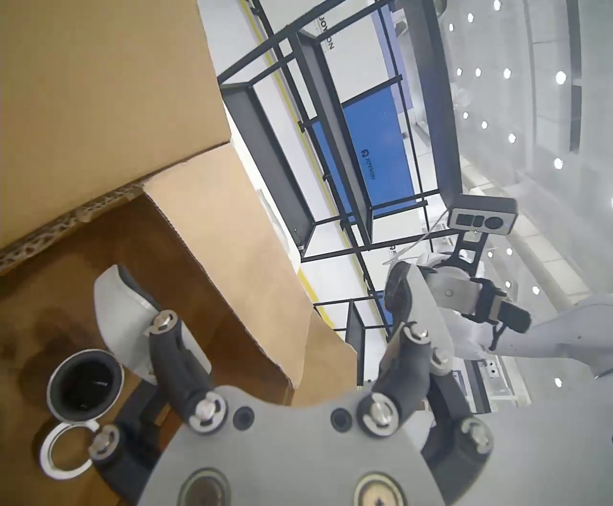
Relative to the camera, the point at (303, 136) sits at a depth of 2.79 m.
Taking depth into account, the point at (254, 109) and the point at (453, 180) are 0.88 m apart.
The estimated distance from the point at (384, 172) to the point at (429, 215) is 1.02 m.
